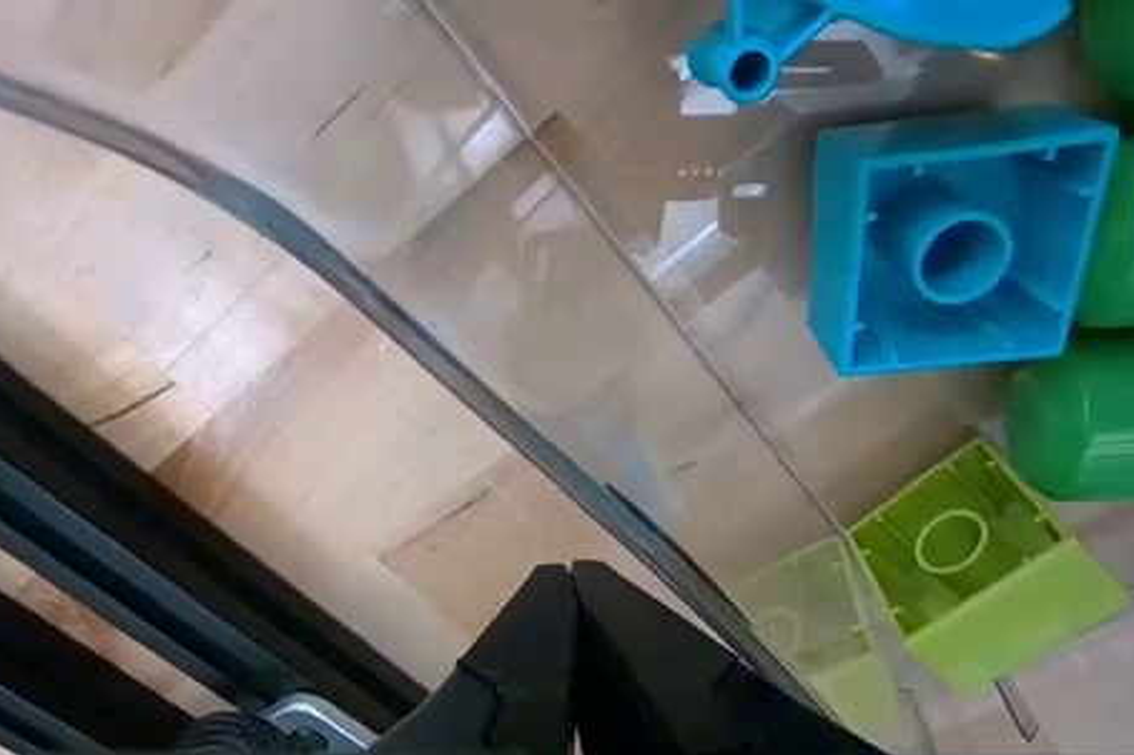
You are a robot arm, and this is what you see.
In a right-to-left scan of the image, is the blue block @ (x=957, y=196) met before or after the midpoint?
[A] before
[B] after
[A]
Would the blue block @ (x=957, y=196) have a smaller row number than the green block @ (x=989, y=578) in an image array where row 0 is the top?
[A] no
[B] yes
[B]
